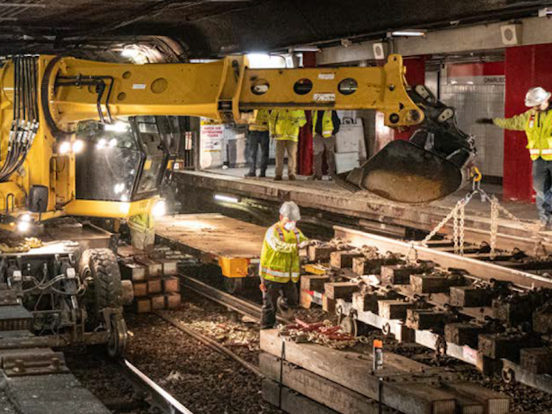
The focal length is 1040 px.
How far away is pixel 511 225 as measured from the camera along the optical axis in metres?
13.4

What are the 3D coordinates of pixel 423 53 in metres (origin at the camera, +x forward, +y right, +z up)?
(17.47, 2.49, 2.58)

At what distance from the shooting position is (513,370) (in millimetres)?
8413

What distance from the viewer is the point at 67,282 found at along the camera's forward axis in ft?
36.4

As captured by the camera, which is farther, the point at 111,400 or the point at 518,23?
the point at 518,23

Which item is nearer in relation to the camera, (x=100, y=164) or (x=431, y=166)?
(x=431, y=166)

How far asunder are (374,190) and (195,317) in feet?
15.1

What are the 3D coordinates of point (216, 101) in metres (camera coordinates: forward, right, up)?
(10.22, -0.59, 1.03)

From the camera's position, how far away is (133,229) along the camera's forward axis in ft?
47.8

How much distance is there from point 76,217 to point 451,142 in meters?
5.92

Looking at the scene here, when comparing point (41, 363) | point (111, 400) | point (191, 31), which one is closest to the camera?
point (41, 363)

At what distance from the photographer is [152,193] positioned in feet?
44.0

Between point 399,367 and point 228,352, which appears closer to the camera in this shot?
point 399,367

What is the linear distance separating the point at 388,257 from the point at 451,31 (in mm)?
6419

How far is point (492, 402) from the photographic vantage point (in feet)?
25.7

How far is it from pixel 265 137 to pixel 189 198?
3.65 metres

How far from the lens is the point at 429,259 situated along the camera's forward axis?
37.2 feet

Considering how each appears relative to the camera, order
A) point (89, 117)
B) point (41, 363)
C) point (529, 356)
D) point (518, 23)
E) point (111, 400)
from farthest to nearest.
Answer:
point (518, 23) → point (89, 117) → point (111, 400) → point (529, 356) → point (41, 363)

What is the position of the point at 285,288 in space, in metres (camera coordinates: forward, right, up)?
(11.48, 0.10, -0.90)

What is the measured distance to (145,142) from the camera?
12.8m

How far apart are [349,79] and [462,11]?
6.25m

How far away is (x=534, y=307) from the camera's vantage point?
8909 mm

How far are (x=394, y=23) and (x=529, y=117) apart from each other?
181 inches
